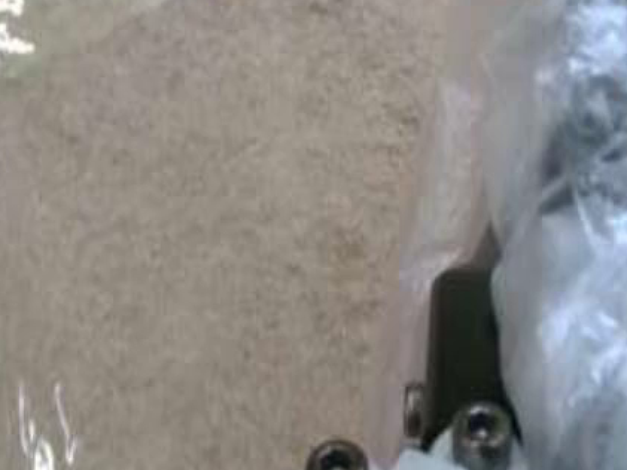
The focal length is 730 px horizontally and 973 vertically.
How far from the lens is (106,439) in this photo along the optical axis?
1.080ft

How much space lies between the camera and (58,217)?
36.3 cm

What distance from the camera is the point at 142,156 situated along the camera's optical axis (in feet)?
1.212

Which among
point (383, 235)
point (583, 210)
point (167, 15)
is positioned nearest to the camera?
point (583, 210)

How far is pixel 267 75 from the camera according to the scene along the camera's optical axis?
378 mm

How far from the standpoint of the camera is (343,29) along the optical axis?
383 millimetres

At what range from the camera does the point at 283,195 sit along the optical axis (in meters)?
0.358

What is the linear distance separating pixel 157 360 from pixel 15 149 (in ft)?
0.346

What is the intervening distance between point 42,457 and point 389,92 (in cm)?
19.8

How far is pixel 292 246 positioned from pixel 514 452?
258mm

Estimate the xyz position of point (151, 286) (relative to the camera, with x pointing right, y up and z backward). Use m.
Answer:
(-0.070, -0.017, -0.349)

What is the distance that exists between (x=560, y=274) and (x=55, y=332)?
288 millimetres

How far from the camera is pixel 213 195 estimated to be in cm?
36.1

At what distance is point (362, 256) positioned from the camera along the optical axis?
0.346 meters

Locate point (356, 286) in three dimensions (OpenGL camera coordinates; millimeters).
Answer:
(21, -18, -342)

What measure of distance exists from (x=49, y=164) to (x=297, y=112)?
0.377ft

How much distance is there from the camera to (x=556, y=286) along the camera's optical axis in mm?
97

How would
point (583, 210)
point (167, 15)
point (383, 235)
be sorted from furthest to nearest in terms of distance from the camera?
point (167, 15), point (383, 235), point (583, 210)

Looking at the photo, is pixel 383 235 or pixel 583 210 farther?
pixel 383 235

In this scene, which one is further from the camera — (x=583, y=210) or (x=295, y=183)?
(x=295, y=183)

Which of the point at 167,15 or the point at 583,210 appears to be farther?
the point at 167,15

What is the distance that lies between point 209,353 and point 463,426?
0.825 feet

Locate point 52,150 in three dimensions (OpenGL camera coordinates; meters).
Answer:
(-0.119, 0.030, -0.373)
